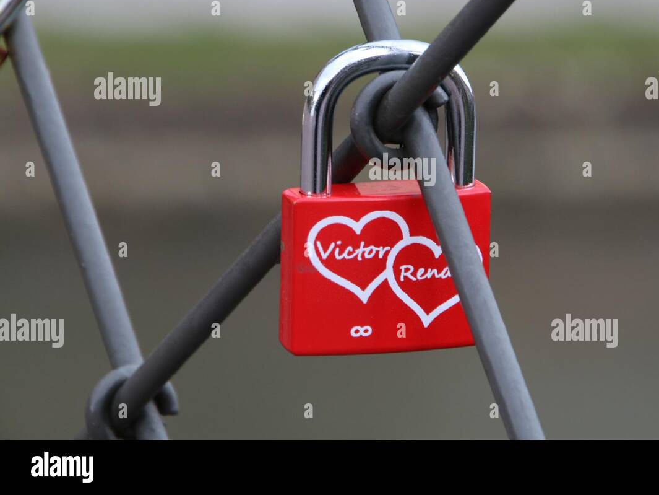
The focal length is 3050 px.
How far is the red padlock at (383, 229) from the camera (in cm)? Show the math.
Endpoints: (385, 39), (383, 352)
Actual span ≈ 5.4 cm
Apparent span = √((385 − 383)² + (352 − 39)²) = 313 px
Depth = focal length × actual span ÷ apparent span = 3050 × 5.4 ÷ 313 = 52.6 cm
